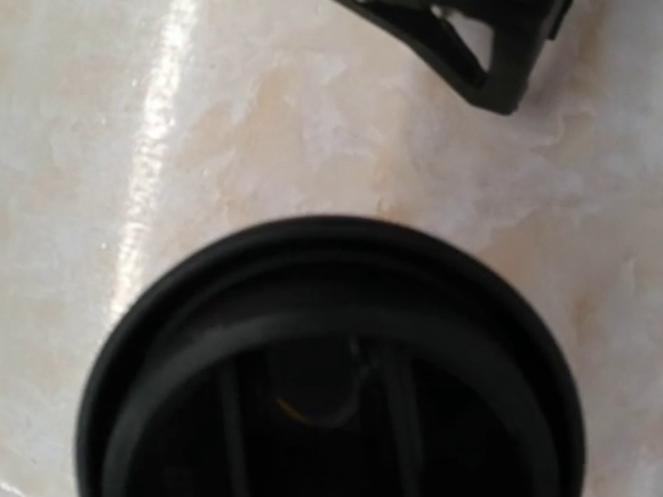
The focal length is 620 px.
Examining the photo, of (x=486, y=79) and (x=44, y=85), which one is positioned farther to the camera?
(x=44, y=85)

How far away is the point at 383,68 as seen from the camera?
8.21 inches

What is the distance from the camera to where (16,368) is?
0.735 feet

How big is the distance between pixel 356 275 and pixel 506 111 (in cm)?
10.2

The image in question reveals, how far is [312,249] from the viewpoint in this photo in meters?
0.101

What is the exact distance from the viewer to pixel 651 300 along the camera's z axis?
207 mm

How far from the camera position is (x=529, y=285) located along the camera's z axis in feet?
0.688

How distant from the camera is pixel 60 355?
22.2 cm

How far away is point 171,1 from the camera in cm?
21.2

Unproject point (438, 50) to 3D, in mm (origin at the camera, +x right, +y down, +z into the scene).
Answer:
(29, -53, 161)

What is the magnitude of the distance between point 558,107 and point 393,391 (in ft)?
0.505

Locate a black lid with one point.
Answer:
(333, 367)

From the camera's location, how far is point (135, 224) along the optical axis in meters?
0.217

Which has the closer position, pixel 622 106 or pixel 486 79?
pixel 486 79

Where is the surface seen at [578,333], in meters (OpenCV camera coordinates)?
(0.087, 0.030, 0.210)

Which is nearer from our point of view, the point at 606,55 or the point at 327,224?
the point at 327,224

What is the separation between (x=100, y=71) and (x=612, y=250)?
0.195 m

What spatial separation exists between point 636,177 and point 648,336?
5.7cm
